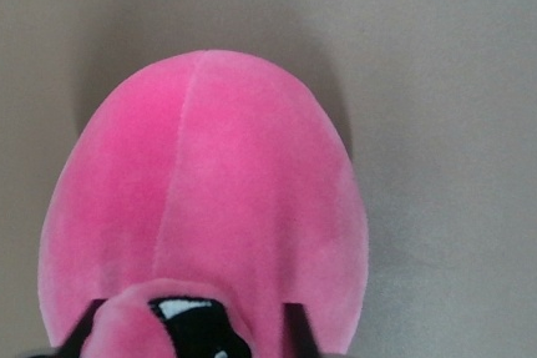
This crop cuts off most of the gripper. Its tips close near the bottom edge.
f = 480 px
What's the move from fingertips to the pink toy at pixel (207, 208), per gripper axis (centimeters)? No need to be exact. Return JSON. Use signs: + is right and up and forward.

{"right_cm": 0, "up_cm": 5, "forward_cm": -1}

